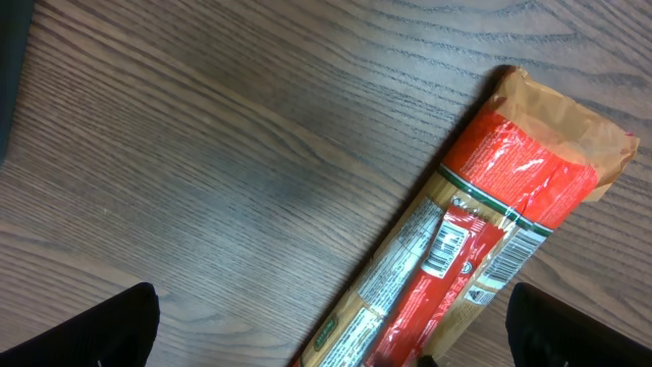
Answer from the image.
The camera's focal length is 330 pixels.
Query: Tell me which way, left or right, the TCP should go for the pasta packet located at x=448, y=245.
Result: right
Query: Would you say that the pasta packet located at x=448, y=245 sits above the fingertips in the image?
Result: yes
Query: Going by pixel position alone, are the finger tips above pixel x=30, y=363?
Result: yes
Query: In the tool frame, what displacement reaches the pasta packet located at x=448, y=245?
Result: right: 7.0 cm, then down: 4.3 cm, then forward: 8.6 cm
